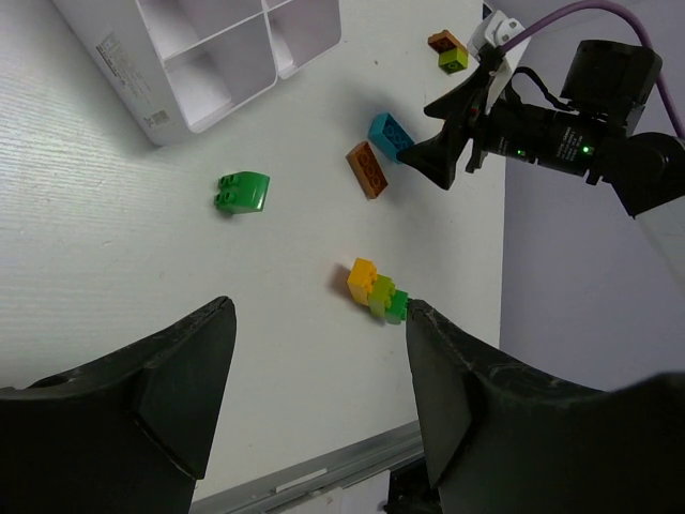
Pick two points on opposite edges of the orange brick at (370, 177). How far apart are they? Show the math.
True size ~ 6.6 cm
Edges: (355, 147), (379, 194)
Apparent size = sqrt((379 - 355)**2 + (194 - 147)**2) = 53 px
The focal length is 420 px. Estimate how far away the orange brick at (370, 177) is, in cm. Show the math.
Distance = focal length * true size / apparent size = 420 * 6.6 / 53 = 52.3 cm
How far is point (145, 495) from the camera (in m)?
0.081
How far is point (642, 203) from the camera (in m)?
0.369
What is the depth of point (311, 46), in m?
0.399
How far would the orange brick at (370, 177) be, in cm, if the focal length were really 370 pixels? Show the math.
Distance = focal length * true size / apparent size = 370 * 6.6 / 53 = 46.1 cm
